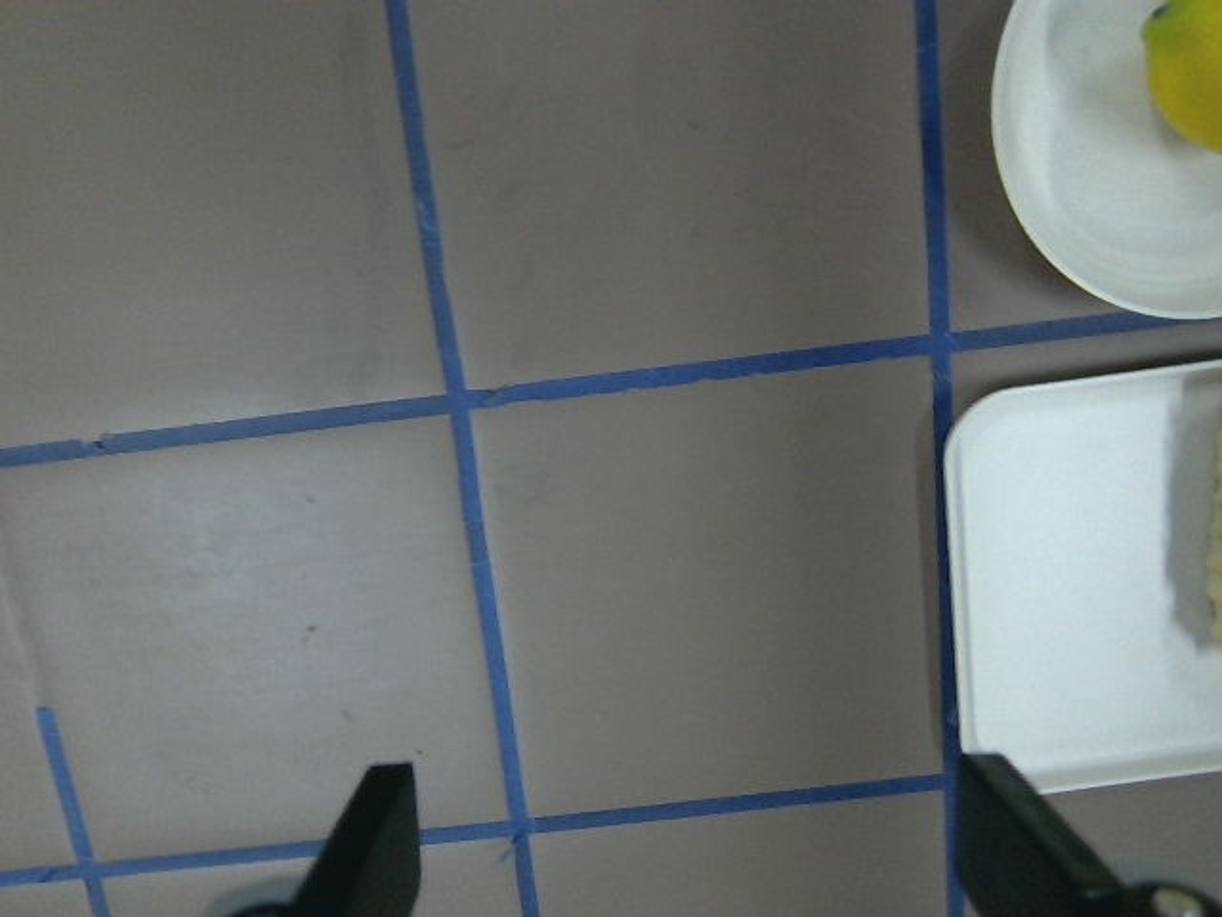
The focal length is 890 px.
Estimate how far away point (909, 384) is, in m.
0.440
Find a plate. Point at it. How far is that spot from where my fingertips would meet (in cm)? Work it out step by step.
Where the fingertips would meet: at (680, 778), depth: about 16.0 cm
Plate: at (1079, 482), depth: about 44.9 cm
Forward = object depth - fingertip depth = 44.9 - 16.0 = 28.9 cm
Right of the fingertips: about 22.3 cm
Down from the fingertips: about -4.6 cm
Distance = sqrt(forward^2 + right^2 + down^2) = sqrt(28.9^2 + 22.3^2 + (-4.6)^2) = 36.8 cm
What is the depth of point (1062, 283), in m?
0.429
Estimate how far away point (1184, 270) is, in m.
0.421
